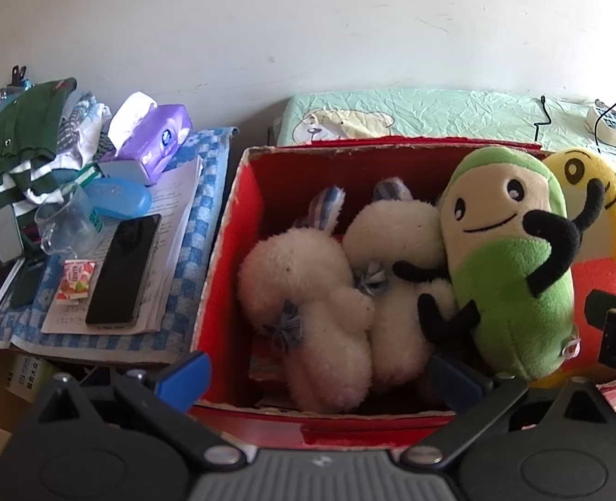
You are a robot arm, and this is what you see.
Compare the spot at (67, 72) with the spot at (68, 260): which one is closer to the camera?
the spot at (68, 260)

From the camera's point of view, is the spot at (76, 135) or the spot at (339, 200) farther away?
the spot at (76, 135)

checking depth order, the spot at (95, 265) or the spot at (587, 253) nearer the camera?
the spot at (587, 253)

